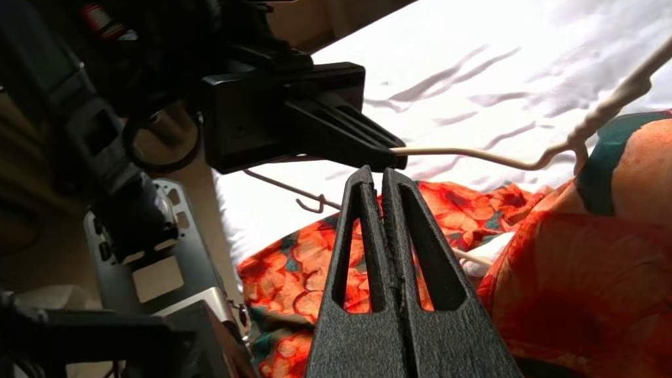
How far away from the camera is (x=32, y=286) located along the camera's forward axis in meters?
1.523

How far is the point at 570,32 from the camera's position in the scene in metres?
0.650

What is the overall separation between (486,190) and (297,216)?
26.6 cm

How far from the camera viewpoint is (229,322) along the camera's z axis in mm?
555

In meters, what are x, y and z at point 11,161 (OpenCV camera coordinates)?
(-1.103, -0.092, 1.465)

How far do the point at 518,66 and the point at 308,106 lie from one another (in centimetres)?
52.1

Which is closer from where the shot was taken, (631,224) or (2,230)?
(631,224)

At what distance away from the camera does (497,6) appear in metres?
0.712

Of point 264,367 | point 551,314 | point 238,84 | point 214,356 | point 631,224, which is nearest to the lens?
point 631,224

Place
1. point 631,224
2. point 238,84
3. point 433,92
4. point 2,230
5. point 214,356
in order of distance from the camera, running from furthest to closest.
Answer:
point 2,230, point 433,92, point 214,356, point 238,84, point 631,224

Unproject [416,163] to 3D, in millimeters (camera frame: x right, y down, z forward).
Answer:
(118, -37, 618)

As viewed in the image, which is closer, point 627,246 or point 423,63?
point 627,246

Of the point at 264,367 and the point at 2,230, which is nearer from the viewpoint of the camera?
the point at 264,367

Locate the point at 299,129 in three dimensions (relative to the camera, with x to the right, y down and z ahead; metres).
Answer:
(-0.020, -0.034, 0.243)

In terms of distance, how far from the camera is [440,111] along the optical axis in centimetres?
64.8

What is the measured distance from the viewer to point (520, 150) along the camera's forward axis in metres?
0.586

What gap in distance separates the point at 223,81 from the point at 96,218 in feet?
1.517

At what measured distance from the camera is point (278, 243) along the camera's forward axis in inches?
23.44

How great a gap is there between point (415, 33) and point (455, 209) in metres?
0.352

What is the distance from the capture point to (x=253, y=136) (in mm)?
252

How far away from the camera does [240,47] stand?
0.896 ft
